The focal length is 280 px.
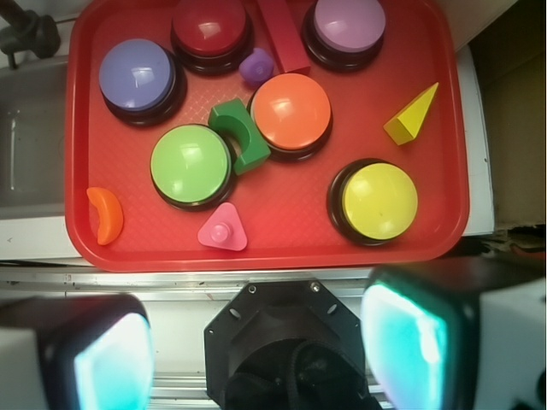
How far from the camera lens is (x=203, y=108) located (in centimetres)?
29.8

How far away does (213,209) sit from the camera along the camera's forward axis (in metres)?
0.295

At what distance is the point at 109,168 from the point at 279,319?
232mm

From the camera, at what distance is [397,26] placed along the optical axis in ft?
0.987

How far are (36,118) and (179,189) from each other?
0.209 m

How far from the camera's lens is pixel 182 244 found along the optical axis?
29.5cm

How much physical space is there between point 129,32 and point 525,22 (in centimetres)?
42.8

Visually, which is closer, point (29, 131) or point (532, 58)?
point (532, 58)

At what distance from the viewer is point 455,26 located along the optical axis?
277 millimetres

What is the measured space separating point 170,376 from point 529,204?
0.419m

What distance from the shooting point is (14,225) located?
302 mm

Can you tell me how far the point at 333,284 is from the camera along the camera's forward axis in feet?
0.944

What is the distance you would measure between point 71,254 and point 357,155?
326mm

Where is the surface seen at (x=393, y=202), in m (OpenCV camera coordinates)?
(0.125, -0.006, 0.260)

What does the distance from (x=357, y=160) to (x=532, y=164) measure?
0.602 feet

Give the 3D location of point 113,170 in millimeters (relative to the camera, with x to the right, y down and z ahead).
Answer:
(-158, -42, 298)

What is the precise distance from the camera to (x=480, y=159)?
30.3 cm

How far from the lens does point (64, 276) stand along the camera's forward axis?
297 millimetres

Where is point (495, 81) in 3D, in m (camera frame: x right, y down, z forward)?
(0.273, -0.148, 0.297)
